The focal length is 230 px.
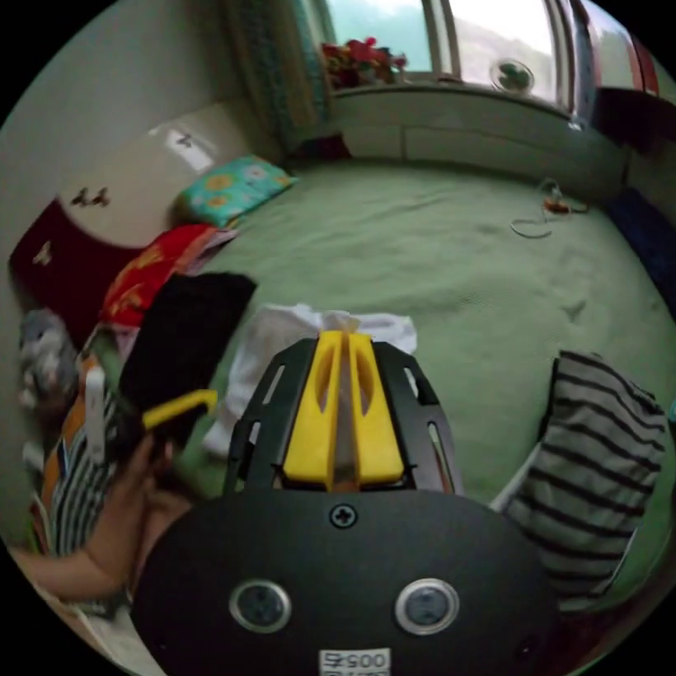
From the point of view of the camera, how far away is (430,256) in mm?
536

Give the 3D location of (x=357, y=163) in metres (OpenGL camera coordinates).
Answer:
(0.099, 1.021, -1.121)

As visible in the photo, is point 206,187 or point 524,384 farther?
point 206,187

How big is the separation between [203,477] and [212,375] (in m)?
0.217

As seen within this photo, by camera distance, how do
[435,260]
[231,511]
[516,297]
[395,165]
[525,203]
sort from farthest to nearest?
[395,165]
[525,203]
[435,260]
[516,297]
[231,511]

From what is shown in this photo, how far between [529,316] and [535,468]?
0.322 metres

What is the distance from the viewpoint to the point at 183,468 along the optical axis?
15.00 inches

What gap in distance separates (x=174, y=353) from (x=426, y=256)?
645 mm

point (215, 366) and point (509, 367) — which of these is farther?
point (215, 366)

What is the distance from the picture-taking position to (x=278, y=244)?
71.5cm

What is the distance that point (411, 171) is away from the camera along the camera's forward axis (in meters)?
0.946

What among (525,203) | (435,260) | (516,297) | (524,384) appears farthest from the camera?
(525,203)

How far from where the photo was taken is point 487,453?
26.8 cm

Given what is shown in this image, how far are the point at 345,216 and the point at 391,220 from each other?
0.543 feet

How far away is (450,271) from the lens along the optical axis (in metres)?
0.491

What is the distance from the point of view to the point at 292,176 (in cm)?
117.0

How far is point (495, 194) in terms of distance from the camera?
2.316 ft

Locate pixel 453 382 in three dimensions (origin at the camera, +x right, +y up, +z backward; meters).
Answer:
(0.192, -0.074, -0.347)

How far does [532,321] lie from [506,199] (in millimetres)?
681

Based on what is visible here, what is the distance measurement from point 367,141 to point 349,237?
1004mm

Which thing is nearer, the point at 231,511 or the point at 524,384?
the point at 231,511

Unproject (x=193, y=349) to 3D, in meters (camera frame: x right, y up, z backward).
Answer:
(-0.315, -0.025, -0.445)

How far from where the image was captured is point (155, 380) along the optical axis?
16.72 inches
